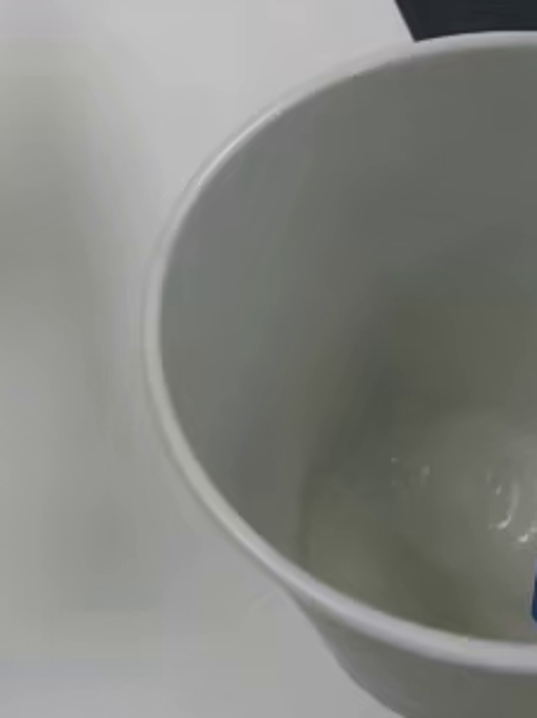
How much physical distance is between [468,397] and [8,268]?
303mm

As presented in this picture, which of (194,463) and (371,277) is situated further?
(371,277)

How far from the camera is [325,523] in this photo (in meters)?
0.473

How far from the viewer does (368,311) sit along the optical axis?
412mm

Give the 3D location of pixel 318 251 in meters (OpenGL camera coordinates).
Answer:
(0.019, 0.042, -0.366)

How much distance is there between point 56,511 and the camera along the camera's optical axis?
0.503 m

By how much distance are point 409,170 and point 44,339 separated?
11.31 inches

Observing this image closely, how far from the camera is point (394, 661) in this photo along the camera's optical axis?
31.2cm

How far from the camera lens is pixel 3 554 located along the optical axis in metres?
0.493

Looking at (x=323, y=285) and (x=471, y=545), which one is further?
(x=471, y=545)

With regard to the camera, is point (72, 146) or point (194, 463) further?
point (72, 146)

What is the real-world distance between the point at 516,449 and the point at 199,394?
9.17 inches

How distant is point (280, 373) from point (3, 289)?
26.8cm

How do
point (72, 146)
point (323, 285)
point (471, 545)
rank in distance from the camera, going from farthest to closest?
point (72, 146) → point (471, 545) → point (323, 285)

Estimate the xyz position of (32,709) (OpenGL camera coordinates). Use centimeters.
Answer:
(-11.4, -16.8, -45.0)

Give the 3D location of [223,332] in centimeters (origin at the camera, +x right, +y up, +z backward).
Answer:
(-1.6, 1.0, -33.2)

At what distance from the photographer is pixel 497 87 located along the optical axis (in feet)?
1.072

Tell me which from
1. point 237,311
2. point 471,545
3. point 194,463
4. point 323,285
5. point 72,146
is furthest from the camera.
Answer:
point 72,146

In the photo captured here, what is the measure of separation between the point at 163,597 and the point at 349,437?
0.122 metres

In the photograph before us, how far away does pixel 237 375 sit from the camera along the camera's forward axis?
13.84 inches

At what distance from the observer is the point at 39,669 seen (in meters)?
0.460

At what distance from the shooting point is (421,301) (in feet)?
1.374

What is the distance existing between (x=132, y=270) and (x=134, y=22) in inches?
9.54
